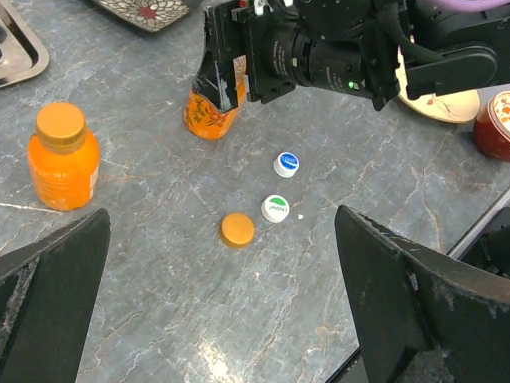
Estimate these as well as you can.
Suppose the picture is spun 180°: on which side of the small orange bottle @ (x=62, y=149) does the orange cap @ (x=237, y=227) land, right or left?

Left

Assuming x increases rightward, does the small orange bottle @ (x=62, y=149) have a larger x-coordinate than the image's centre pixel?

No

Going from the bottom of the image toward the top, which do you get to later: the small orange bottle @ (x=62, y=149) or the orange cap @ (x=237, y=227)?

The small orange bottle

